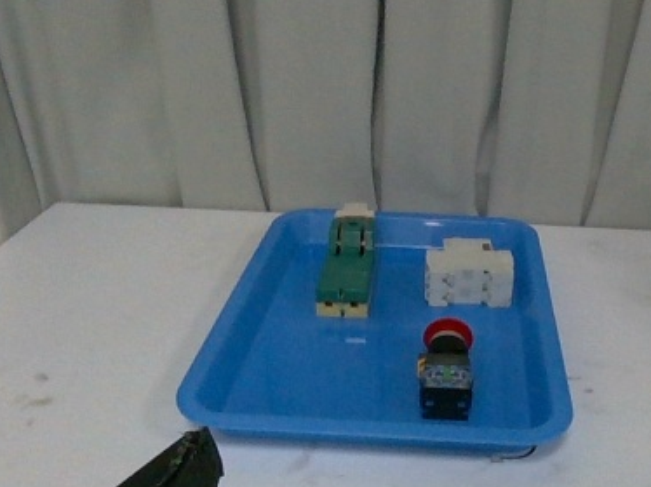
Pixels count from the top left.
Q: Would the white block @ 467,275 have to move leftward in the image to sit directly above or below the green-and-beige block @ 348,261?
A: Yes.
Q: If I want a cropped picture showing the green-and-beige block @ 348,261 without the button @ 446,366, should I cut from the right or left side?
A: Right.
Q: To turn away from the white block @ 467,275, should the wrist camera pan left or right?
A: Left.
